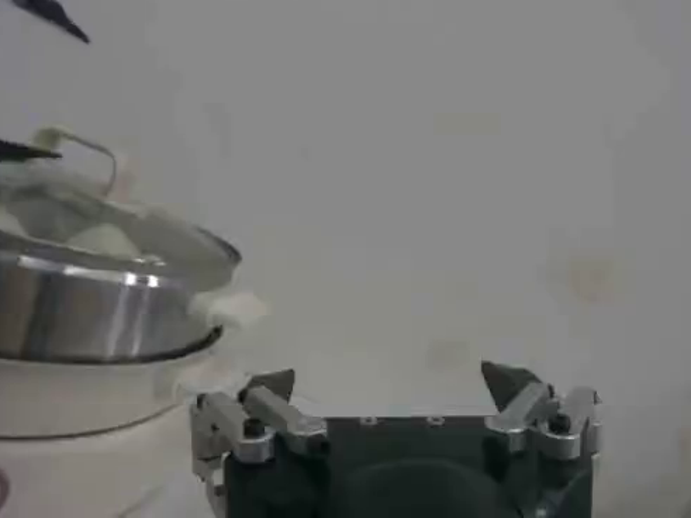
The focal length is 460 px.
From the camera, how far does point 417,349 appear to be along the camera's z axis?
2.266ft

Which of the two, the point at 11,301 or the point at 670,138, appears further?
the point at 670,138

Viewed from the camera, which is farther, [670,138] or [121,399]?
[670,138]

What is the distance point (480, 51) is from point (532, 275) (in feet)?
1.083

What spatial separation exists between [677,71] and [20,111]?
979mm

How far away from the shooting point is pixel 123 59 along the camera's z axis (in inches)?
28.34

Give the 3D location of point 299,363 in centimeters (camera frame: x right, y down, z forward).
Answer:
(-7.1, 16.3, 71.6)

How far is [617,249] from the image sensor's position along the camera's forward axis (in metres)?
0.637

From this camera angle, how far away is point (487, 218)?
26.07 inches

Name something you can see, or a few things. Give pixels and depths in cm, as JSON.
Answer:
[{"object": "steamer", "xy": [44, 304], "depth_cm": 27.7}]

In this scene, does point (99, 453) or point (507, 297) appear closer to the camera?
point (99, 453)

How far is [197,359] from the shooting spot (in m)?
0.373

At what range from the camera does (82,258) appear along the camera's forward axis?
0.283 metres

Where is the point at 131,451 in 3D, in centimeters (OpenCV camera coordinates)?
(-16.0, 14.4, 34.8)

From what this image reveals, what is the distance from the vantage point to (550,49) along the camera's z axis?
63.2 centimetres

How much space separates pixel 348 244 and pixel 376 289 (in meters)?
0.080

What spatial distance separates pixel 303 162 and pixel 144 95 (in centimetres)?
26.9

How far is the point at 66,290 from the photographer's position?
281mm
